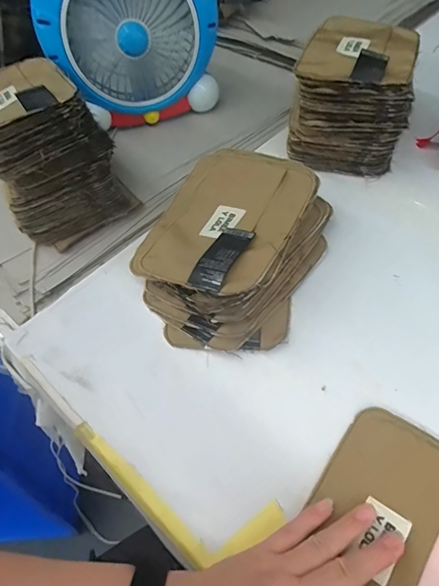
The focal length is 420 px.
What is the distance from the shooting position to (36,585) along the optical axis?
0.271 meters

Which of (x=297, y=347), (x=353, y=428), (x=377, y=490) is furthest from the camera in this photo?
(x=297, y=347)

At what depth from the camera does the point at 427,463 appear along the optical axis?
0.341 m

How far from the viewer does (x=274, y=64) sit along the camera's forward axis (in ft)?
2.771

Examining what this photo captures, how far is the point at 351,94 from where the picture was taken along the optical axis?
0.472 m

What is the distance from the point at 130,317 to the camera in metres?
0.456

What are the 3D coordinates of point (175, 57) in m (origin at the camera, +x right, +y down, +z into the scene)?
(-0.069, -0.368, 0.662)

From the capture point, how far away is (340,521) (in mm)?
316

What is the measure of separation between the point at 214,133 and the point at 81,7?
268 millimetres

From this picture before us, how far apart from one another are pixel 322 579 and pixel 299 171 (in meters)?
0.389

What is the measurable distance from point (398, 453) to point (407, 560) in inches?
2.93

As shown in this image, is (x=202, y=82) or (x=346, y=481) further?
(x=202, y=82)

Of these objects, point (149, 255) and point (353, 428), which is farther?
point (149, 255)

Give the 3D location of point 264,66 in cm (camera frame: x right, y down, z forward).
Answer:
(8.9, -45.1, 84.3)

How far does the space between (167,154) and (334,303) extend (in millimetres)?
460

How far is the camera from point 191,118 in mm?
719

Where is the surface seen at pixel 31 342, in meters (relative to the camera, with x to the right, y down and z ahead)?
(-0.198, 0.052, 0.446)

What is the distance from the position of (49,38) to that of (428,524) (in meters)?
0.698

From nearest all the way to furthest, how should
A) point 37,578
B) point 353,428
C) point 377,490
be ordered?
point 37,578 → point 377,490 → point 353,428

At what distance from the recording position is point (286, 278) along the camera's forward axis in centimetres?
45.7

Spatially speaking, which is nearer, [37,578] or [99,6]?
[37,578]

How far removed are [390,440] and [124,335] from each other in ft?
0.891

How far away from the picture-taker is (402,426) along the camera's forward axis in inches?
14.21
